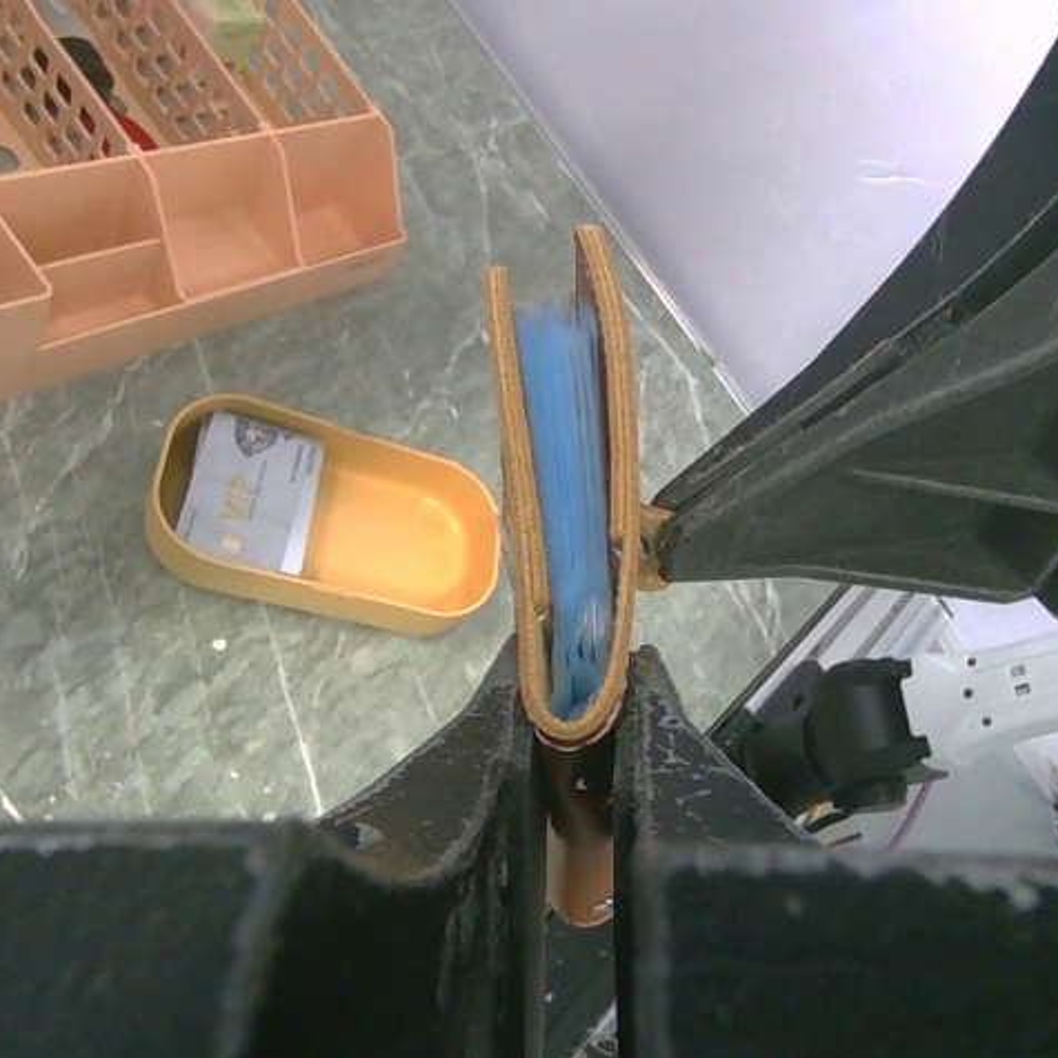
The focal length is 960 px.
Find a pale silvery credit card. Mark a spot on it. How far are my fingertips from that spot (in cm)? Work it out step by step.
Where the fingertips would meet: pixel (598, 652), depth ~ 14.9 cm
Pale silvery credit card: pixel (250, 498), depth ~ 50.9 cm
Forward = object depth - fingertip depth = 50.9 - 14.9 = 36.0 cm
Right of the fingertips ~ -20.0 cm
Down from the fingertips ~ -3.9 cm
Straight-line distance = sqrt(forward**2 + right**2 + down**2) = sqrt(36.0**2 + (-20.0)**2 + (-3.9)**2) = 41.4 cm
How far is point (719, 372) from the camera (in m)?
0.835
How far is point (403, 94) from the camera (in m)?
0.749
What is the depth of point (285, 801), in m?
0.490
